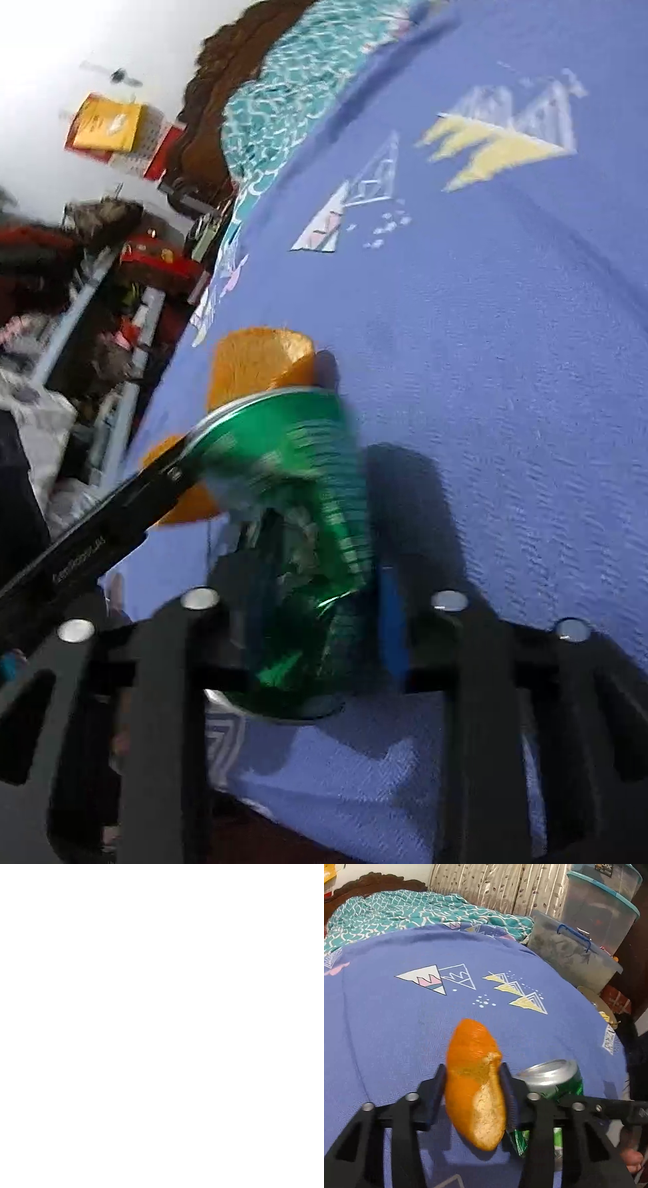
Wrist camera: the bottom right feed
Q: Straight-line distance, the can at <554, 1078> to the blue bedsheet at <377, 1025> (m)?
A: 0.211 metres
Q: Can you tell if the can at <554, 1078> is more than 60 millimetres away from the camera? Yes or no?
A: yes
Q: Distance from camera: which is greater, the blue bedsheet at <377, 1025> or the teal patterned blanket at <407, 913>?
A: the teal patterned blanket
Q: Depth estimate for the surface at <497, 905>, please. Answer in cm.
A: 120.2 centimetres
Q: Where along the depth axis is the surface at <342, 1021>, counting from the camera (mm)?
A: 145 millimetres
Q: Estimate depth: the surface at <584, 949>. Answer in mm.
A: 465 millimetres
